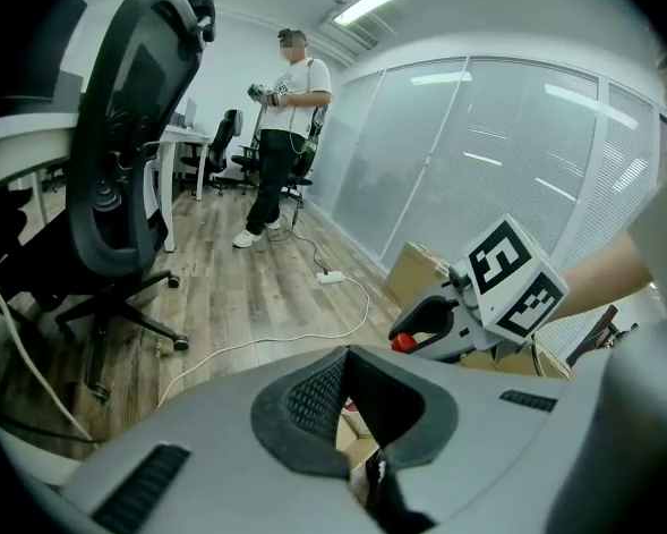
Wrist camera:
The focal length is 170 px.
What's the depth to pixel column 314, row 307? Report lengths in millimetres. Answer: About 996 mm.
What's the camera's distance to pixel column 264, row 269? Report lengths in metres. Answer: About 1.130 m.
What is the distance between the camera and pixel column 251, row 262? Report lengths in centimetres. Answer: Its depth is about 114.0 cm.
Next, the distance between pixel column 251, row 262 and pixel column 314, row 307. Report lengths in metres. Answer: 0.548 m
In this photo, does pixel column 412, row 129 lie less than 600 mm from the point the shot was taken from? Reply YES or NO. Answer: NO
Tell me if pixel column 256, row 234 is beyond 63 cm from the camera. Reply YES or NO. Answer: YES
